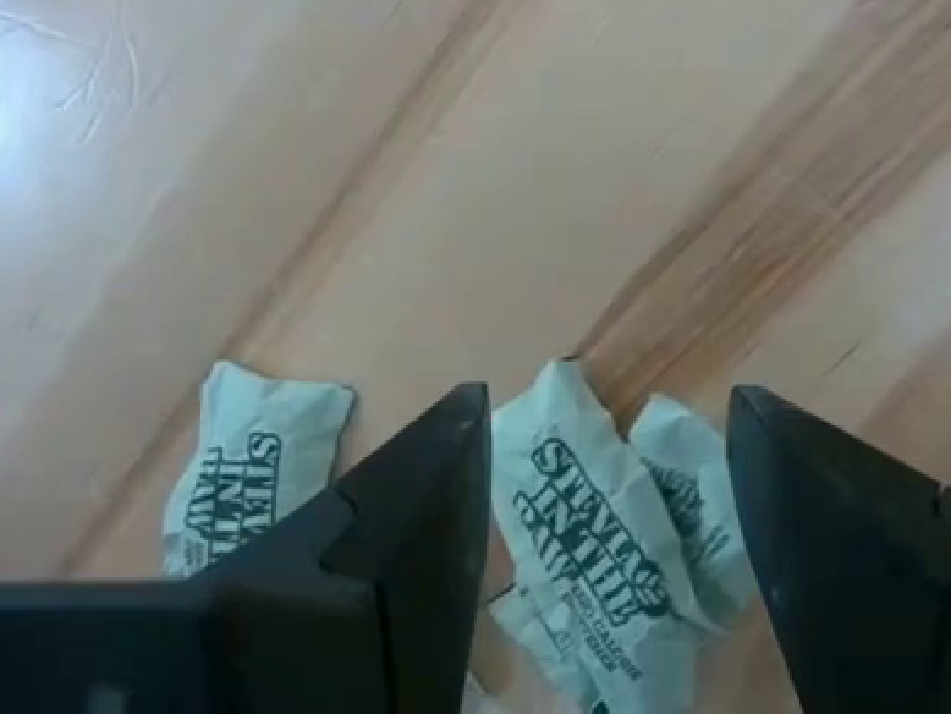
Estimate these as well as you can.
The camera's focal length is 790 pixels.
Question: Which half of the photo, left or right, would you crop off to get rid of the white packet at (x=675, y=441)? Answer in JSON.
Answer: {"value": "right"}

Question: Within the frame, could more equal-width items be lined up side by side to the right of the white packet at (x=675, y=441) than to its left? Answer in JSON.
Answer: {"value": "no"}

